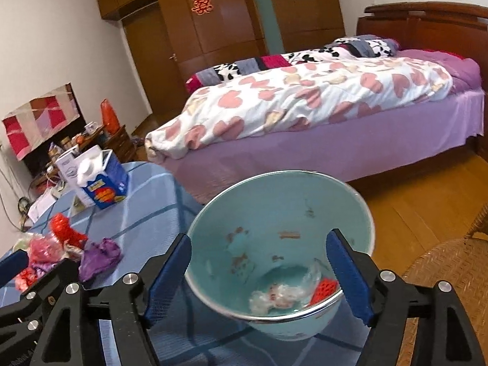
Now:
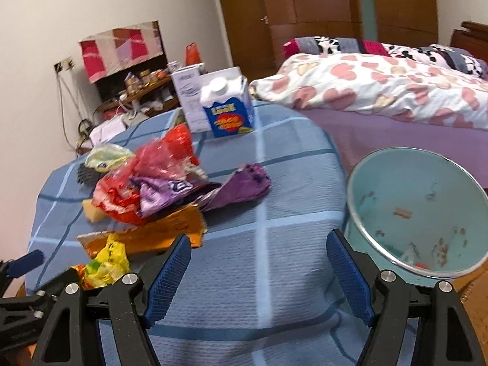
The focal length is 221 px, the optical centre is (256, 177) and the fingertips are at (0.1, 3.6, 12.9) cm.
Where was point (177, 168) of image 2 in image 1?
[59, 251]
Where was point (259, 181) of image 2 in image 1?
[106, 253]
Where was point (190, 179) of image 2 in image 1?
[72, 257]
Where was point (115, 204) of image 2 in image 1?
[27, 286]
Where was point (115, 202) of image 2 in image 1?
[27, 285]
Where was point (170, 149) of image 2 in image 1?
[55, 235]
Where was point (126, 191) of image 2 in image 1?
[32, 276]
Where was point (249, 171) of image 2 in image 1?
[96, 247]
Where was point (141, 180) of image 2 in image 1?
[36, 267]
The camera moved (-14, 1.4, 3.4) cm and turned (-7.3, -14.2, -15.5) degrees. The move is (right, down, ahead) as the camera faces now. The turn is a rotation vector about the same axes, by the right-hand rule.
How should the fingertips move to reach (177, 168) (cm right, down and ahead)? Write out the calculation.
Match in image 1: (59, 251)
Lens distortion: too large to triangulate
Depth ≈ 21.5 cm
Right of the camera ≈ -8.1 cm
Down from the camera ≈ -0.9 cm
From the fingertips = (right, down, depth) - fingertips = (-8.1, -0.9, 21.5) - (0.1, 3.6, 12.9) = (-8.2, -4.5, 8.6) cm
Would the fingertips close on that exact spot? no
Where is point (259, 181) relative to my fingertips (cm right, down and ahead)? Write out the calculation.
Match in image 1: (106, 253)
Lens distortion: too large to triangulate
Depth ≈ 22.1 cm
Right of the camera = (x - centre x) * depth / focal length = (259 - 256) * 22.1 / 221 = 0.3 cm
Down from the camera = (y - centre y) * depth / focal length = (181 - 177) * 22.1 / 221 = 0.4 cm
From the fingertips = (right, down, depth) - fingertips = (0.3, 0.4, 22.1) - (0.1, 3.6, 12.9) = (0.2, -3.2, 9.2) cm
Would the fingertips close on that exact spot? no
